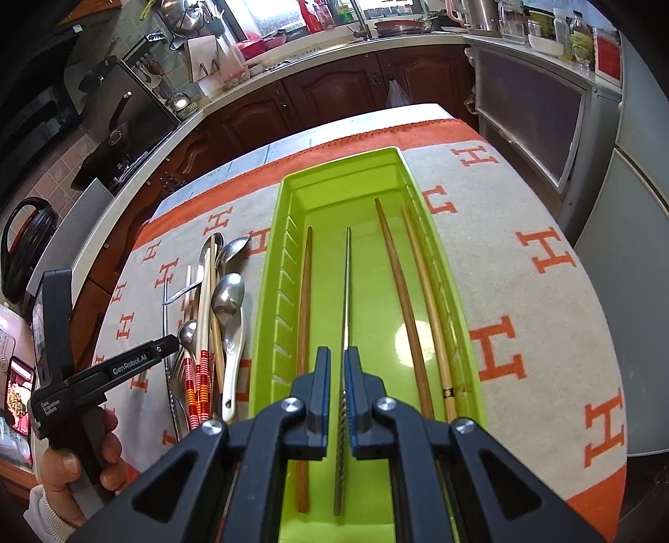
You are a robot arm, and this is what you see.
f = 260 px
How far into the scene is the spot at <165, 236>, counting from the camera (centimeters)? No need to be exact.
That's 38 centimeters.
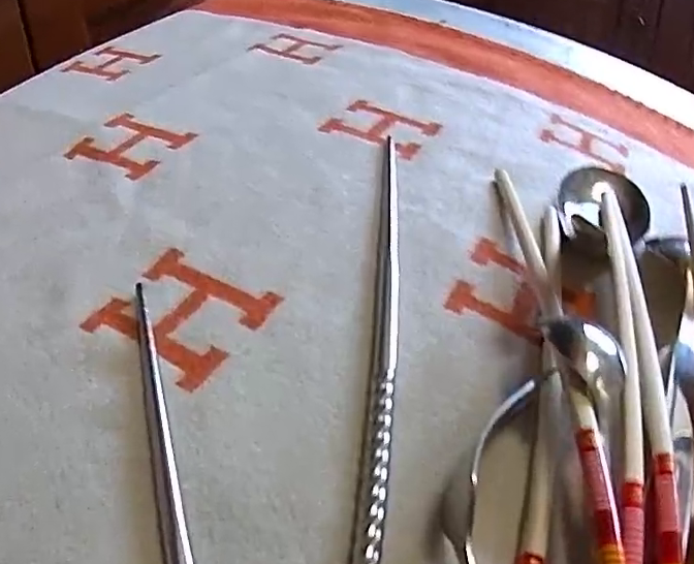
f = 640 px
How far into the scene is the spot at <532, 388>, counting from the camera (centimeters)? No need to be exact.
That's 17 centimeters.
